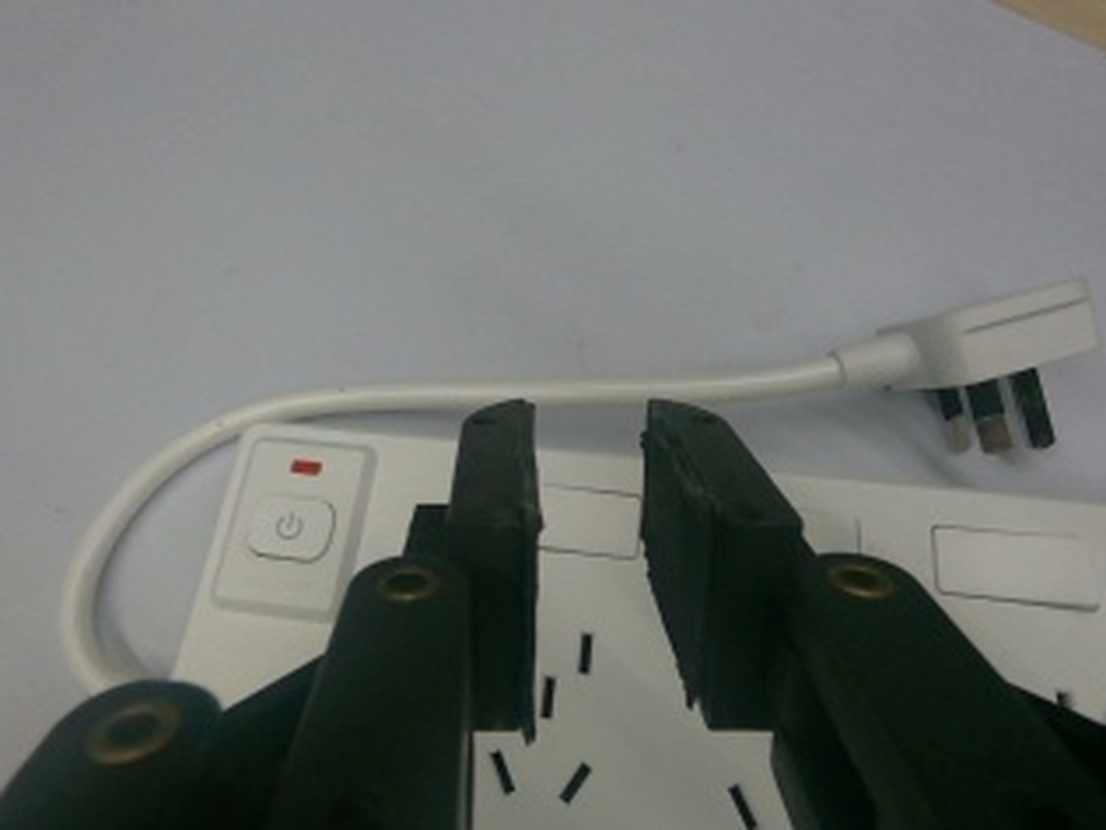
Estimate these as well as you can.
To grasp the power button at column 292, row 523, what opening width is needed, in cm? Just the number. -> 1.8
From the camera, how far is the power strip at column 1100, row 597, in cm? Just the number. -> 14.4
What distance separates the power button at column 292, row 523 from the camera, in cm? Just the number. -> 16.4
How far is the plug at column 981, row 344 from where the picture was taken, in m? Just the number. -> 0.158
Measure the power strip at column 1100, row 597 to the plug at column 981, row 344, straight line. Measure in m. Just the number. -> 0.053
